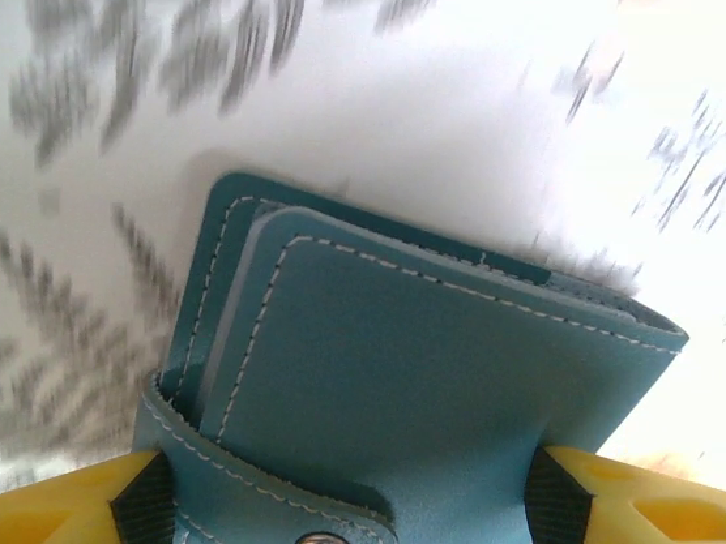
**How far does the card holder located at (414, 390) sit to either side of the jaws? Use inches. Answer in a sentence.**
I need to move sideways to line up with the card holder located at (414, 390), and the move is 0.4 inches right.

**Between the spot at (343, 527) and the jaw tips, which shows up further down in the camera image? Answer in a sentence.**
The spot at (343, 527) is further down in the camera image.

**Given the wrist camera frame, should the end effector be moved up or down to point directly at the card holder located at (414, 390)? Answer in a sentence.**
In the wrist camera frame, the gripper points at the card holder located at (414, 390) by going up.

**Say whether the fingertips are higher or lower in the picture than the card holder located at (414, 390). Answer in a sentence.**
In the picture, the fingertips appear lower than the card holder located at (414, 390).

